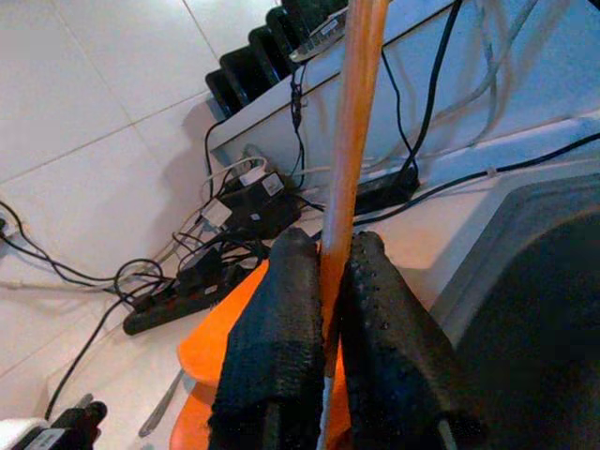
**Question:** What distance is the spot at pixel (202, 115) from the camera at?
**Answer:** About 34.0 inches.

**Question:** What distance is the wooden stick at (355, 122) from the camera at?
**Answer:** About 3.2 inches.

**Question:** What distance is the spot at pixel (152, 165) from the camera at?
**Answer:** About 31.3 inches.

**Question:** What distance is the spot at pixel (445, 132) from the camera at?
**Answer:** About 18.9 inches.

